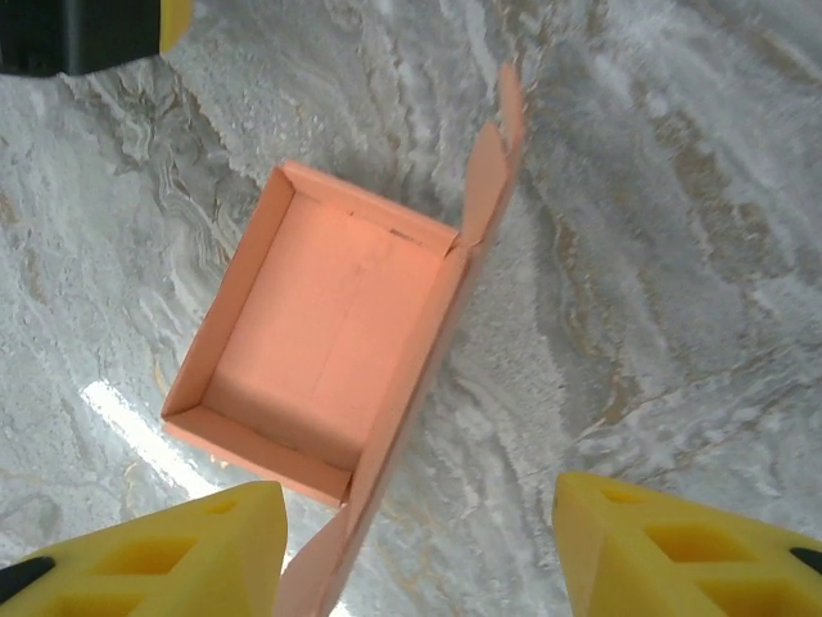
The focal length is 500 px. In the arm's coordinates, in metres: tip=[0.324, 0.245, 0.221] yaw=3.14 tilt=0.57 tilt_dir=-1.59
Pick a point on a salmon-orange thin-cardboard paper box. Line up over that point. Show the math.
Salmon-orange thin-cardboard paper box: at (321, 343)
Spot straight below the gripper: (412, 412)
Offset right in the image ~ -0.053 m
Offset up in the image ~ 0.042 m
Image right, in the arm's axes = (cos(yaw), sin(yaw)) = (cos(3.14), sin(3.14)) = (-1.000, 0.002)
Image up, in the arm's axes = (-sin(yaw), cos(yaw)) = (-0.002, -1.000)
Move = offset right * image right + offset up * image up = -0.053 * (-1.000, 0.002) + 0.042 * (-0.002, -1.000) = (0.053, -0.042) m
New position = tip + move = (0.324, 0.245) + (0.053, -0.042) = (0.377, 0.203) m
Length of the move = sqrt(0.053**2 + (-0.042)**2) = 0.068 m
Lined up already (within 0.02 m)? 0.068 >= 0.02, so no
